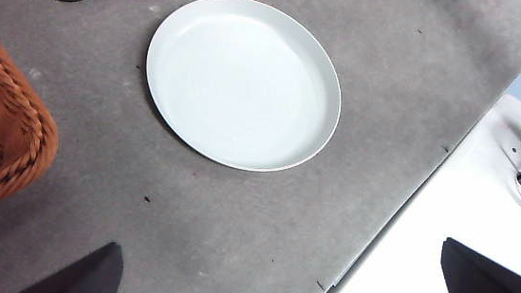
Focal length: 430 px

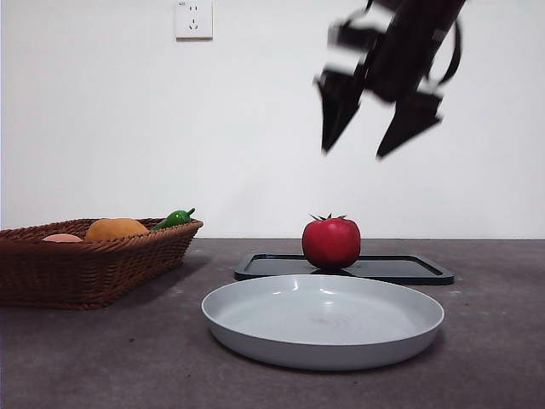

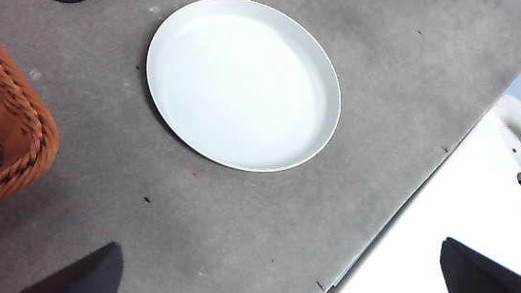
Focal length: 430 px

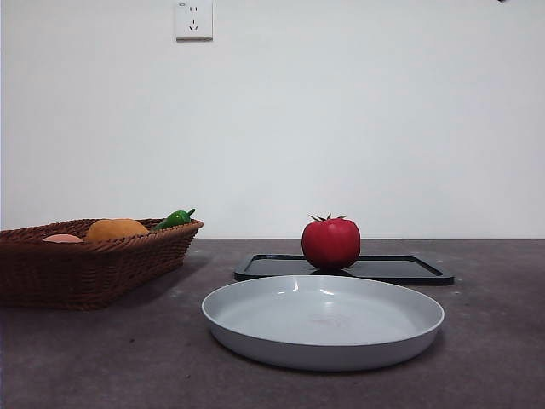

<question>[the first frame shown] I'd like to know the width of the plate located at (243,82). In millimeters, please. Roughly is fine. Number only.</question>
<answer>190</answer>
